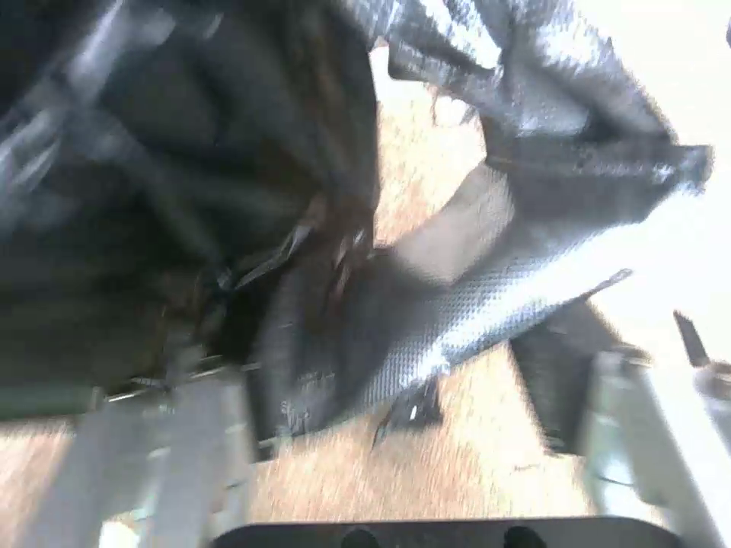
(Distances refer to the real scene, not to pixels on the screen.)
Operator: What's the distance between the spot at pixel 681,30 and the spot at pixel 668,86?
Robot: 6cm
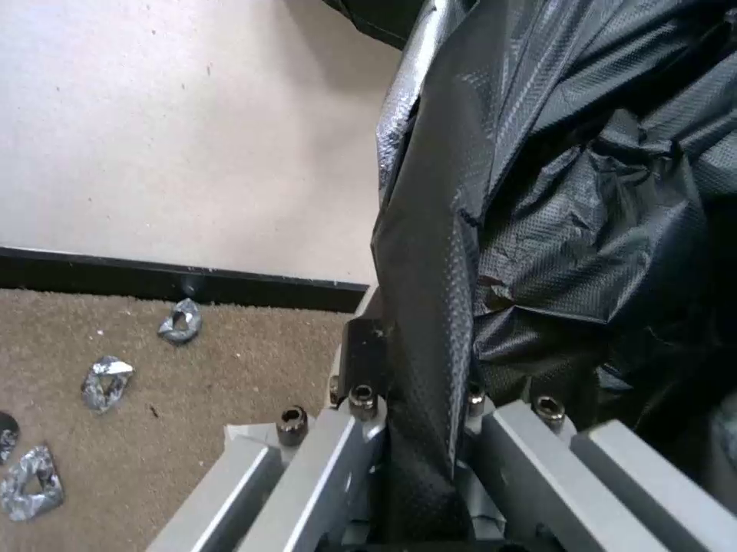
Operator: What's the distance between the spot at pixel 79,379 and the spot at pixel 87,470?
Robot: 9cm
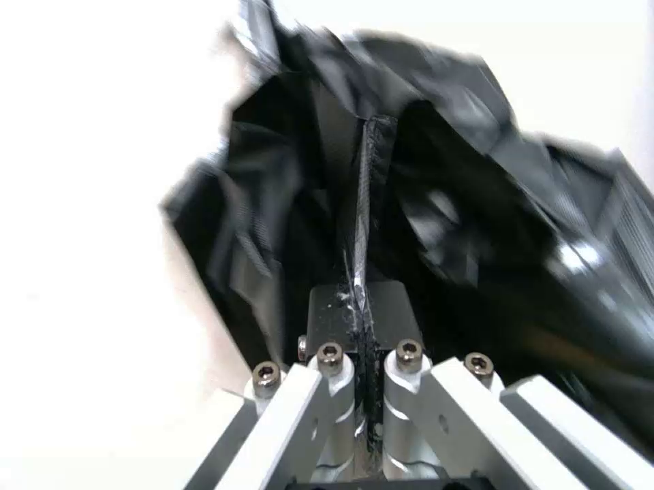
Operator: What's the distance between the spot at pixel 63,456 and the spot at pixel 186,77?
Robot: 26cm
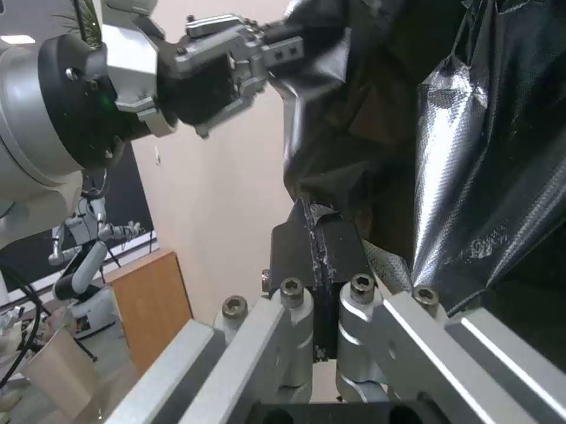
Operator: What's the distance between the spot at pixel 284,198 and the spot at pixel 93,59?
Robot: 44cm
